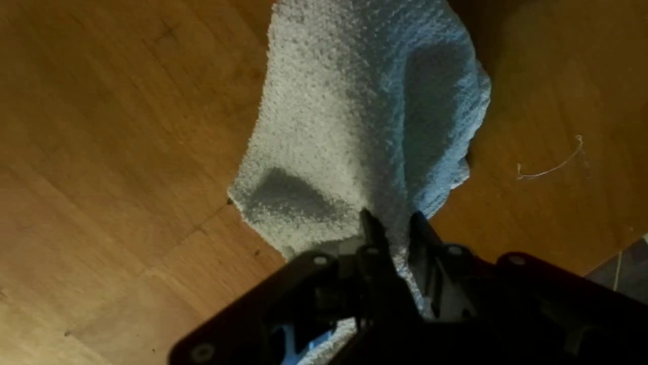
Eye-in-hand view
* **3D distance between the spot at [275, 182] and the towel near [319, 111]:** 5 cm
* **distance from the spot at [186, 306] to the spot at [332, 124]:** 19 cm
* **the spot at [481, 175] to the spot at [214, 306] dist:** 21 cm
* **which nearer the spot at [54, 198] vs the towel near [319, 111]:** the towel near [319, 111]
* **range to the spot at [275, 182]:** 19 cm
* **spatial distance the spot at [529, 133] to the spot at [54, 198]:** 31 cm
* **the spot at [529, 133] depth value:** 26 cm
* **the spot at [214, 306] distance from lens:** 27 cm
